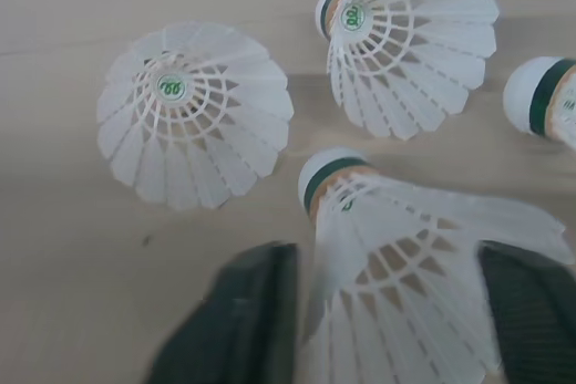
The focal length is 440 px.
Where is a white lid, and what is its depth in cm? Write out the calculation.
Pixel: (520, 89)
Opposite edges: (512, 123), (539, 58)
Size in the image = √((539 − 512)² + (123 − 58)²) = 70 px
Real size ≈ 2.3 cm
Distance from the camera = focal length × real size / size in the image = 440 × 2.3 / 70 = 14.5 cm
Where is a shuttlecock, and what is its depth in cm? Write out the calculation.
Pixel: (195, 106)
Opposite edges: (104, 90), (286, 142)
Size in the image = √((286 − 104)² + (142 − 90)²) = 189 px
Real size ≈ 6.6 cm
Distance from the camera = focal length × real size / size in the image = 440 × 6.6 / 189 = 15.4 cm
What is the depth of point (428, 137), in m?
0.17
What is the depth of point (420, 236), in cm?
11.3
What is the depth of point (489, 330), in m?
0.09
